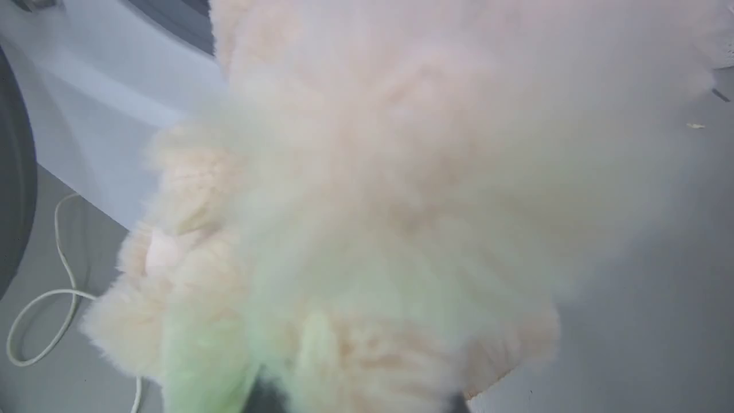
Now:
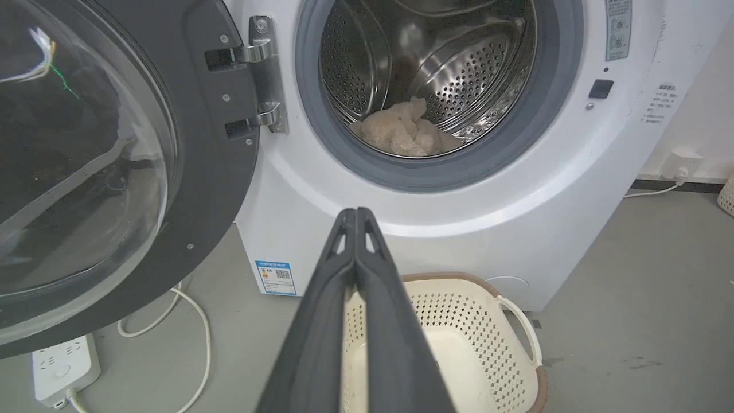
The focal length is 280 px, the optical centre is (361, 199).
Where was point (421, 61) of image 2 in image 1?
out of view
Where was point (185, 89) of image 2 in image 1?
out of view
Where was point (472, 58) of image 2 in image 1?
out of view
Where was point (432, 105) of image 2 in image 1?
out of view
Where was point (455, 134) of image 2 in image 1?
out of view
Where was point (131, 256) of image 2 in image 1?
out of view
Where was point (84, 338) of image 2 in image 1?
out of view
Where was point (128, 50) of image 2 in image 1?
out of view
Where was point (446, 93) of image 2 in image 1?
out of view
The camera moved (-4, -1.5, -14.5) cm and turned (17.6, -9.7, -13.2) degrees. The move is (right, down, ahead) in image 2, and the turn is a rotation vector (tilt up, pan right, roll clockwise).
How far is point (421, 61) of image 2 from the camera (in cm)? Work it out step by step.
Same point in image 1: out of view, so can't triangulate
Depth by eye ≈ 68.0 cm
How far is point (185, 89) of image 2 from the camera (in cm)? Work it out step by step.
Same point in image 1: out of view, so can't triangulate
Depth by eye ≈ 27.4 cm
